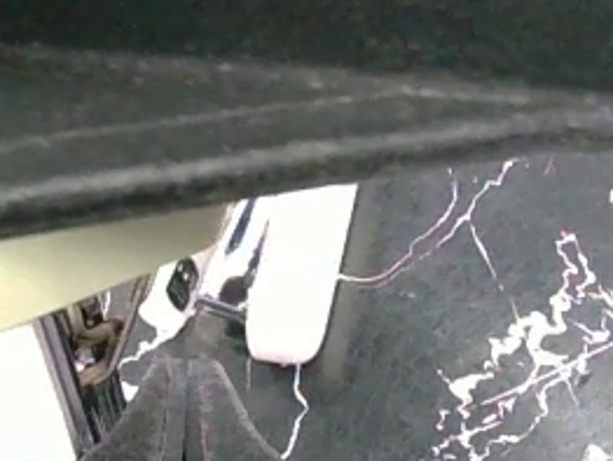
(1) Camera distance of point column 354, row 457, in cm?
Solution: approx. 25.1 centimetres
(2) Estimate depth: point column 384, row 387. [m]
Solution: approx. 0.259 metres
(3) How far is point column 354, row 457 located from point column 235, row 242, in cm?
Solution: approx. 6.9 centimetres
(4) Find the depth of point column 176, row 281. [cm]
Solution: approx. 26.3 centimetres
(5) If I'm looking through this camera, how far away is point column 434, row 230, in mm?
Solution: approx. 277 millimetres
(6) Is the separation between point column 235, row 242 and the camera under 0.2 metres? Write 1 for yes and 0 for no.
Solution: 0
